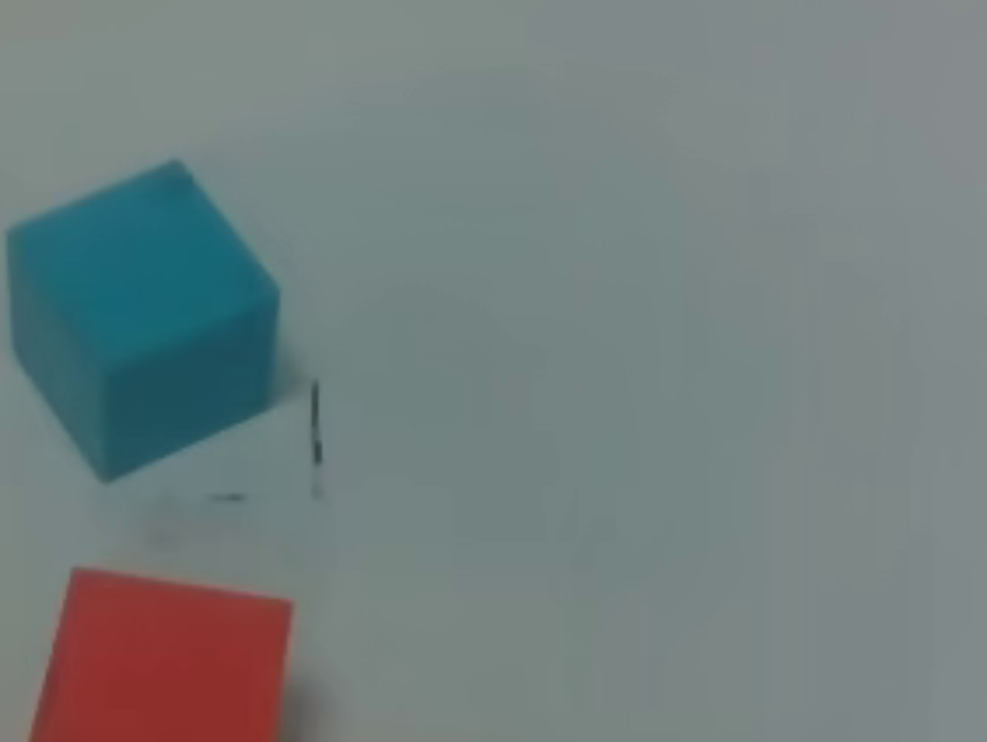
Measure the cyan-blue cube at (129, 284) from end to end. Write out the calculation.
Physical size ≈ 5.5 cm
Endpoints: (91, 197), (199, 440)
Size in the image = √((199 − 91)² + (440 − 197)²) = 266 px
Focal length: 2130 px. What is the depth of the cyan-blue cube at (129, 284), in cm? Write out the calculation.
Depth = focal length × physical size ÷ size in the image = 2130 × 5.5 ÷ 266 = 44.0 cm
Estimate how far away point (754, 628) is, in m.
0.436
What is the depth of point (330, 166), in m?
0.506
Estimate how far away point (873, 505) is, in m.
0.457
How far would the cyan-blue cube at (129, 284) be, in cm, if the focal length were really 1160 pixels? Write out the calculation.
Depth = focal length × physical size ÷ size in the image = 1160 × 5.5 ÷ 266 = 24.0 cm
